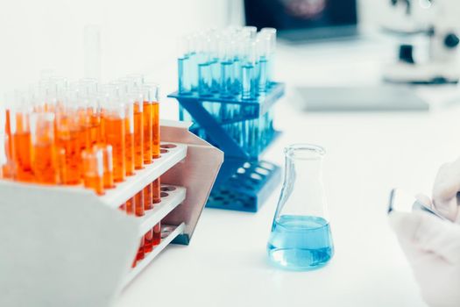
- wondering how long the erlenmeyer flask near (301, 213) is
(Unit: millimetres)
- approximately 135 millimeters
- Find the depth of the test tube with orange liquid near (116, 137). (Unit: millimetres)
- approximately 1047 millimeters
- Which is farther out, the erlenmeyer flask near (301, 213) or the test tube near (21, 141)?
- the erlenmeyer flask
- how wide the test tube with orange liquid near (116, 137) is? (Unit: millimetres)
- approximately 19 millimeters
- Would a ruler show the blue test tube rack near (237, 144) as wider than 67 millimeters?
- yes
- Hey, how wide's the test tube near (21, 141)? (Unit: millimetres)
- approximately 16 millimeters
